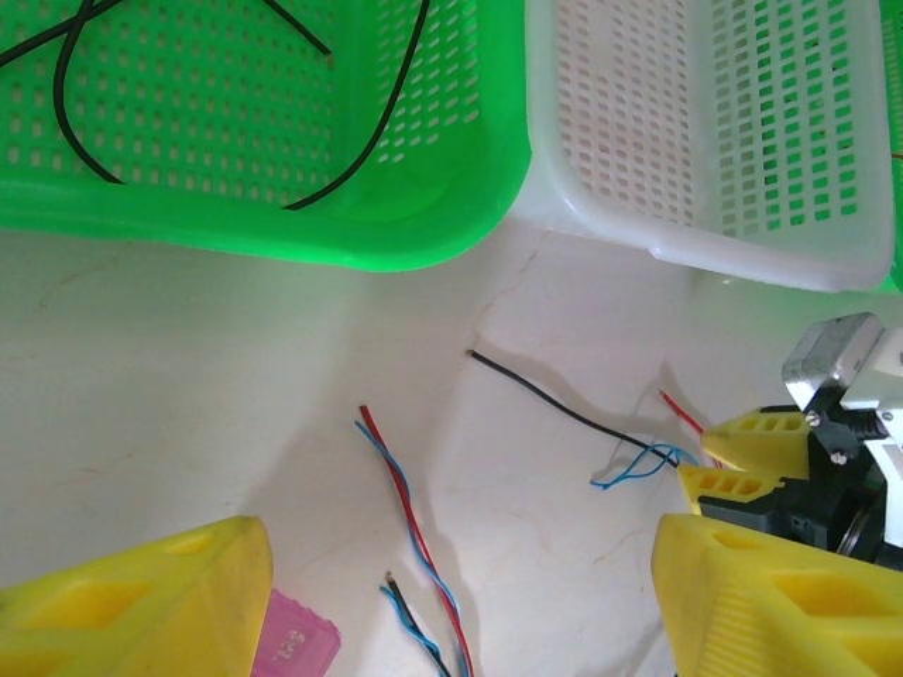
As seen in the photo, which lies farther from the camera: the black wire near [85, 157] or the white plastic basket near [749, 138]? white plastic basket
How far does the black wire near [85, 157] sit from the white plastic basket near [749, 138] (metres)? 0.388
